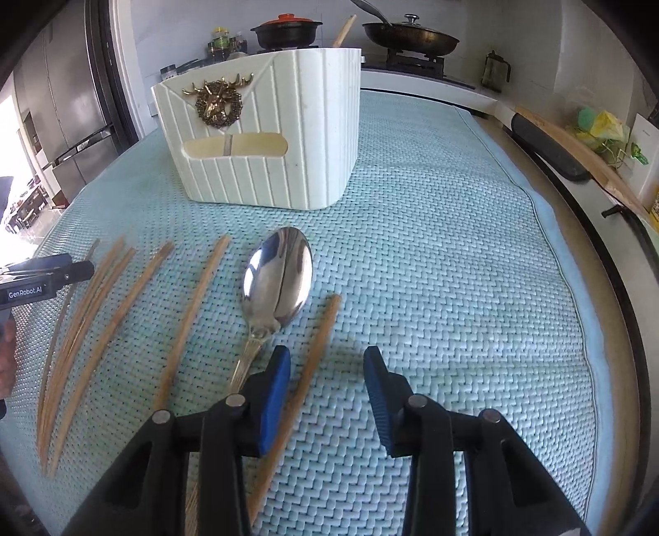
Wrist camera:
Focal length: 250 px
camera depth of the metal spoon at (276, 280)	5 inches
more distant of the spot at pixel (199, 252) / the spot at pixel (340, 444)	the spot at pixel (199, 252)
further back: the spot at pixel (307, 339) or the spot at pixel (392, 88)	the spot at pixel (392, 88)
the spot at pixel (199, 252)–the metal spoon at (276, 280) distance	3 inches
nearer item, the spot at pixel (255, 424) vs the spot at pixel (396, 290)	the spot at pixel (255, 424)
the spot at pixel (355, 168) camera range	9 inches
